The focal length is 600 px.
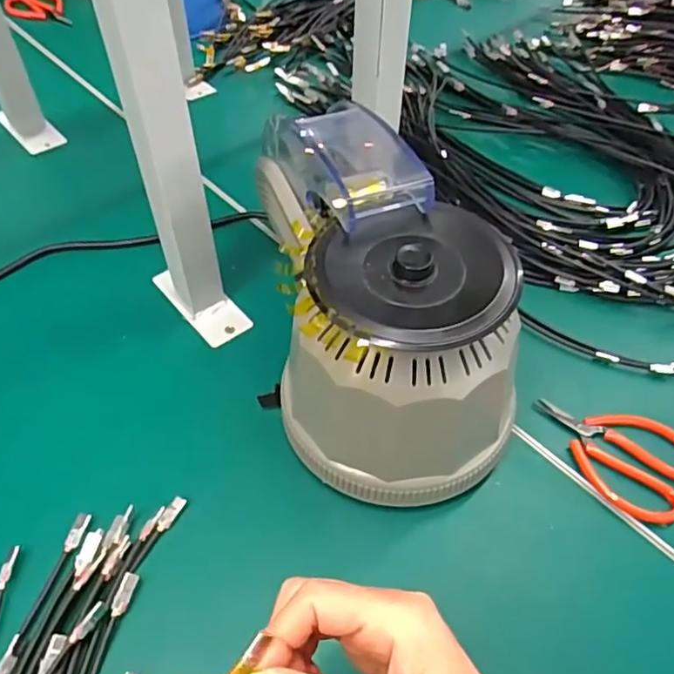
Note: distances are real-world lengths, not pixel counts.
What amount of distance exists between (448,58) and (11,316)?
0.619 m

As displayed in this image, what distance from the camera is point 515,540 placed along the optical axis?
38.4cm

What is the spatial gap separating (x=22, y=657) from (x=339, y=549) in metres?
0.188

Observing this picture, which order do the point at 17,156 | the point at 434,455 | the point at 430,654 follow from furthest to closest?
the point at 17,156 > the point at 434,455 > the point at 430,654

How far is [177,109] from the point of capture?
368 mm

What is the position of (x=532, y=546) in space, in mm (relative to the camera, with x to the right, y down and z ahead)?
(126, 135, 382)

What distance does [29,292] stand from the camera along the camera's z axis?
1.705 ft

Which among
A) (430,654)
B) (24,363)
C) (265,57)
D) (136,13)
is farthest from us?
(265,57)

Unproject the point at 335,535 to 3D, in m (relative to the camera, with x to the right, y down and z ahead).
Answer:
(-0.001, 0.130, 0.394)

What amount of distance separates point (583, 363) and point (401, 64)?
0.905 ft

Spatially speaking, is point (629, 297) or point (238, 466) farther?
point (629, 297)

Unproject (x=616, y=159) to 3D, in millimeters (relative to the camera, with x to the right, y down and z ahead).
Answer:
(298, -189, 639)

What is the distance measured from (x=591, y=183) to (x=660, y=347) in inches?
8.38

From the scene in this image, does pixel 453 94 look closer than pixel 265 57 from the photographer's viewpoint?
Yes

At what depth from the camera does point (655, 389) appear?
46.5 cm

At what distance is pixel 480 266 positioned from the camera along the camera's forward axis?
336 millimetres

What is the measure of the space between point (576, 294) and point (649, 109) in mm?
345

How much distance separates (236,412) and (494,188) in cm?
35.1

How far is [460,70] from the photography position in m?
0.775

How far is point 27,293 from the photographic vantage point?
51.9 centimetres

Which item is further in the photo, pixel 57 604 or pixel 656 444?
pixel 656 444

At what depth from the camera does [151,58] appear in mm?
341

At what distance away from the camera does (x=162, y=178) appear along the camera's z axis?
398 millimetres
